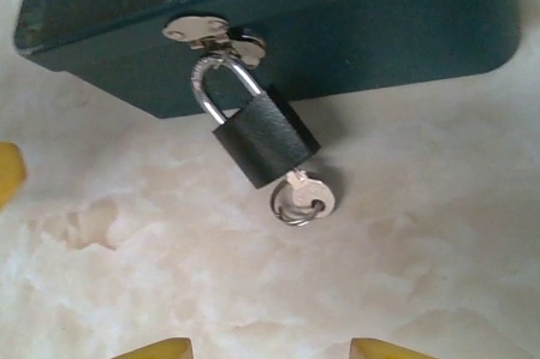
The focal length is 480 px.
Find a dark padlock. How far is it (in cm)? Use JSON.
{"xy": [263, 136], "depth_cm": 16.0}
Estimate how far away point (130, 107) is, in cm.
25.3
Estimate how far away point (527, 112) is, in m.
0.150
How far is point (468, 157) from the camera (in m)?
0.156
